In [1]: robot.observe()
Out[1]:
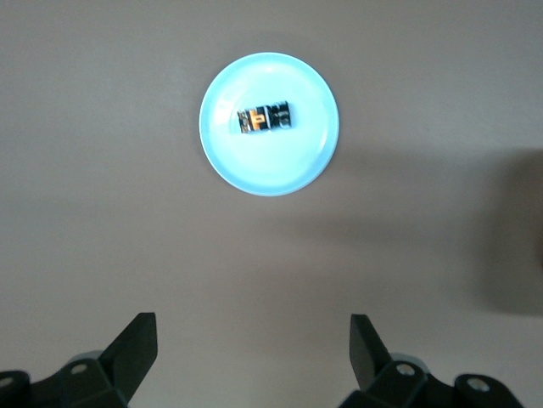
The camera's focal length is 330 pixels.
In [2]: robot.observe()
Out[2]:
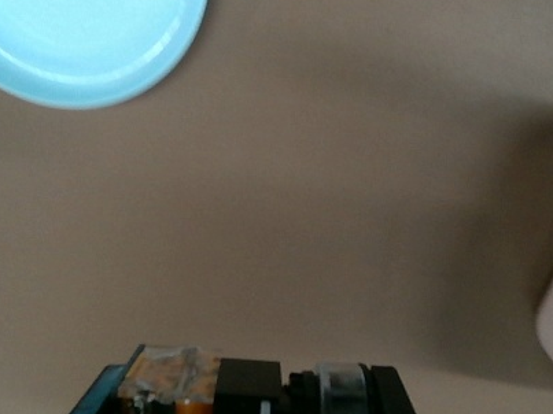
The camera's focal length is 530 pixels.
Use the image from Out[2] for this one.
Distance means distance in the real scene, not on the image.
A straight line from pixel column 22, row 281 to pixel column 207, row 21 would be 25 centimetres long.
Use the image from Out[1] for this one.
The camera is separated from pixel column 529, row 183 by 47 centimetres.
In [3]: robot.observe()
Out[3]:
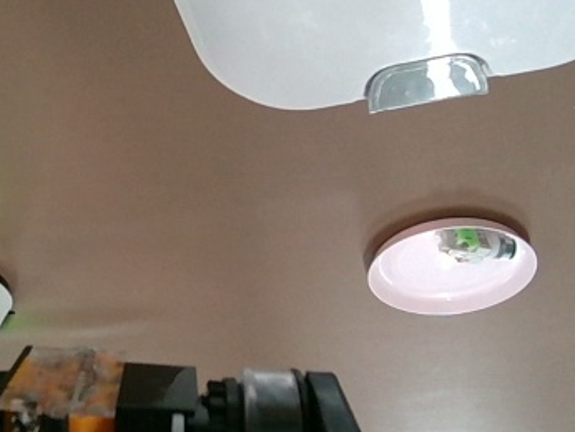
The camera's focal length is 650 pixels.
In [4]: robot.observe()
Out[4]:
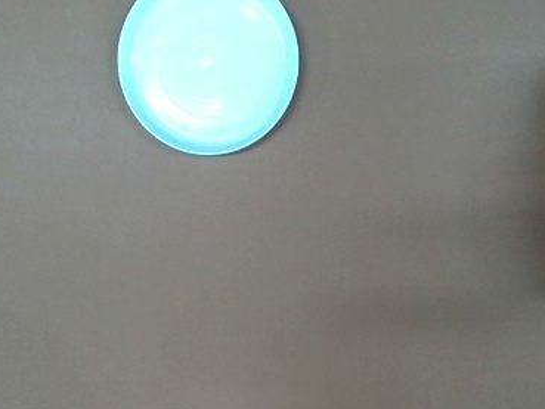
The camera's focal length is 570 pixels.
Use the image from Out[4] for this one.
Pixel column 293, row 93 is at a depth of 60 centimetres.
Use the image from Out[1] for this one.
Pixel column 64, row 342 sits 53 centimetres from the camera.
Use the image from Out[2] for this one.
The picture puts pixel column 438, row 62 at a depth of 38 centimetres.
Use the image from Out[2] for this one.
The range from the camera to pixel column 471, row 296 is 46 centimetres.
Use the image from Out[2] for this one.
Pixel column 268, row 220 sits 42 centimetres from the camera.
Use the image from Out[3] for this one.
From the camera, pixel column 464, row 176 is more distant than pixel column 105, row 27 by 16 centimetres.
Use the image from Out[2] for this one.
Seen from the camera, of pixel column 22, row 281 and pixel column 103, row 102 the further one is pixel column 22, row 281.
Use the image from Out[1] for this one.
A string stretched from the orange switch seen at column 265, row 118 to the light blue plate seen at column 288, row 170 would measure 8 centimetres.
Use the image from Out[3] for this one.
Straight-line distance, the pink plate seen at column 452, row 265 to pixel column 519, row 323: 21 centimetres.
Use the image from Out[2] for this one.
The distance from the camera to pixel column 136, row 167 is 40 centimetres.
